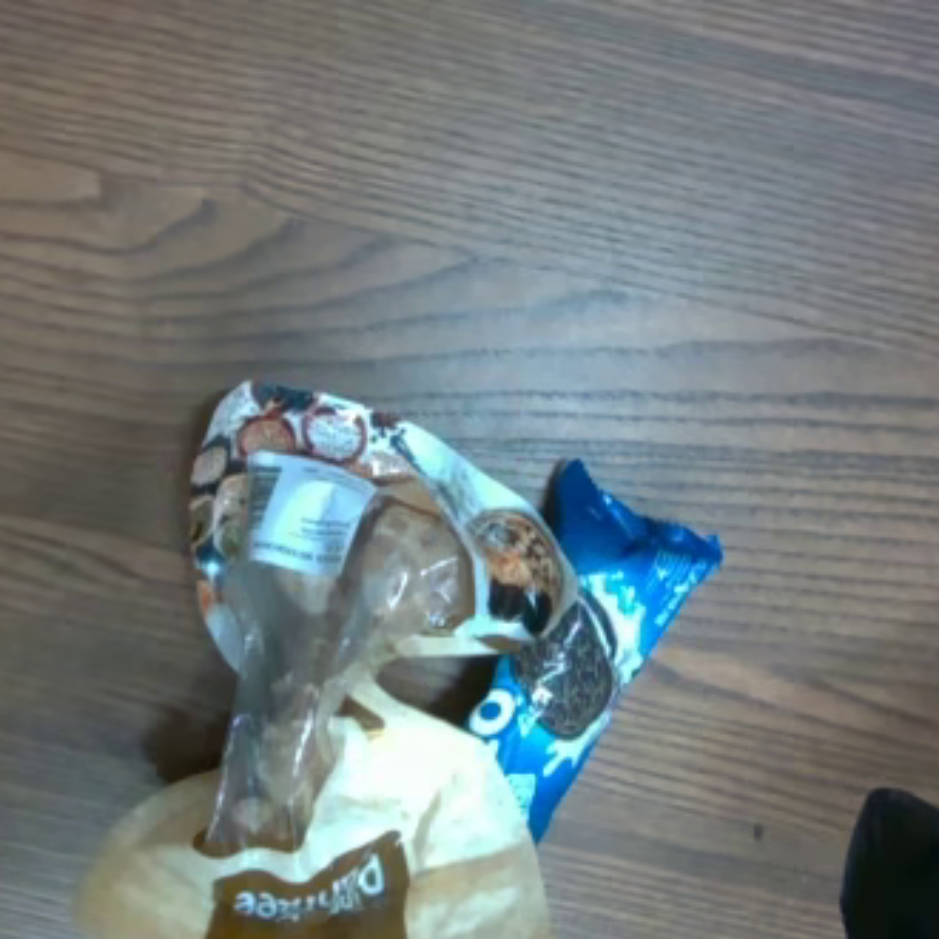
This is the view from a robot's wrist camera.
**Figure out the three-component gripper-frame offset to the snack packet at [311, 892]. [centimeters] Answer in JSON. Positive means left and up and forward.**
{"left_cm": 0.9, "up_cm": -16.0, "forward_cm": 13.6}

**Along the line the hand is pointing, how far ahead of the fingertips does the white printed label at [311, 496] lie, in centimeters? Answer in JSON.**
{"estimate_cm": 19.2}

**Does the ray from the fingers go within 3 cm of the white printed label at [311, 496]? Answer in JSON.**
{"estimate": false}

